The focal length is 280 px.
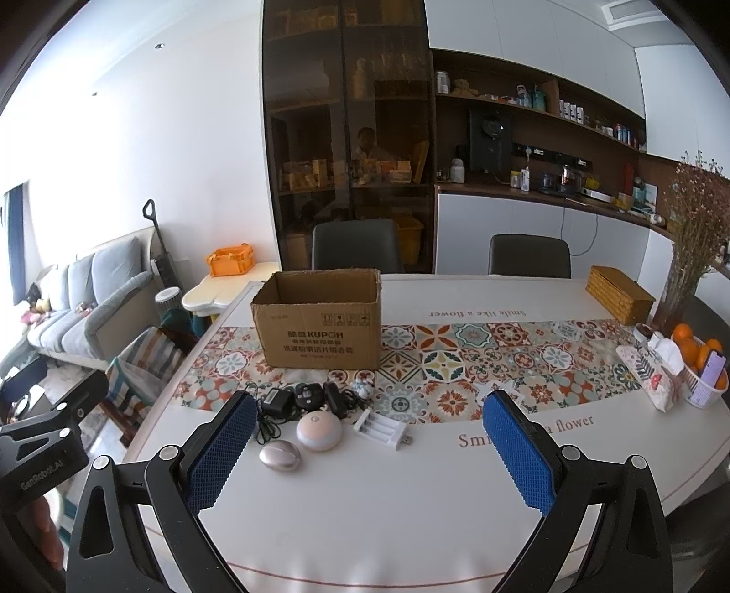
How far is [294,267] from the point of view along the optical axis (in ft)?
5.293

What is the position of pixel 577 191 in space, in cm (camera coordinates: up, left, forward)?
(75.9, -128.4, 126.2)

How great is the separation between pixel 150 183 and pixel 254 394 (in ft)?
7.222

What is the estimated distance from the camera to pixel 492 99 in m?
1.081

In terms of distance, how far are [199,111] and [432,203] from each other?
5.729 feet

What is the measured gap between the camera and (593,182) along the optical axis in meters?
1.313

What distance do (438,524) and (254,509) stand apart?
0.248 meters

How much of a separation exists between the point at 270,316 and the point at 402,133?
123.2cm

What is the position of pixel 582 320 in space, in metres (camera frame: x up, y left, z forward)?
(-0.018, -0.623, 0.649)

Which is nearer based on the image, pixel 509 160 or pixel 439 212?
pixel 439 212

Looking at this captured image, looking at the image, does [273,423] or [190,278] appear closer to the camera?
[273,423]

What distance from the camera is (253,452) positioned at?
0.382 m

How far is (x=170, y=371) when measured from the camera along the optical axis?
0.603m

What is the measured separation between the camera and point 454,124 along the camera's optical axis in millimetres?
1332

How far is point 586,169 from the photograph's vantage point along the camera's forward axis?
51.96 inches

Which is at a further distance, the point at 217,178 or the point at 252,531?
the point at 217,178

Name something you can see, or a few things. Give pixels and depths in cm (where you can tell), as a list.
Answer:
- phone (712, 369)
- tissue pouch (648, 374)
- open cardboard box (319, 328): 48.6 cm
- round pinkish puck (319, 430): 39.0 cm
- silver oval case (280, 457): 35.4 cm
- white table (365, 511): 30.5 cm

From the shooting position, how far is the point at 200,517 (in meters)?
0.270
